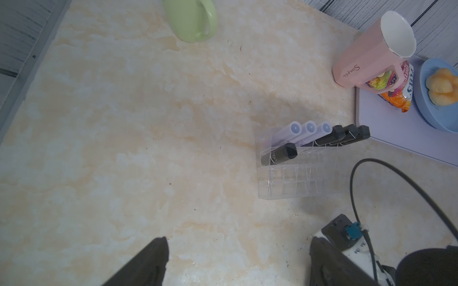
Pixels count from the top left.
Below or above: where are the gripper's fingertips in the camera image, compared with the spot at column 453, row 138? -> The gripper's fingertips appear below the spot at column 453, row 138 in the camera image.
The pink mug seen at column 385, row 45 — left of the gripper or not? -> No
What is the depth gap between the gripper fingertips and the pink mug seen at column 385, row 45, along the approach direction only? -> Estimated 241 millimeters.
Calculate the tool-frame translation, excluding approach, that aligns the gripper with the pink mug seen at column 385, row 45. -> It's 243 millimeters right and 115 millimeters up in the gripper's frame.
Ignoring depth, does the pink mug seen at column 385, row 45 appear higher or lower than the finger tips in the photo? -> In the photo, the pink mug seen at column 385, row 45 appears higher than the finger tips.
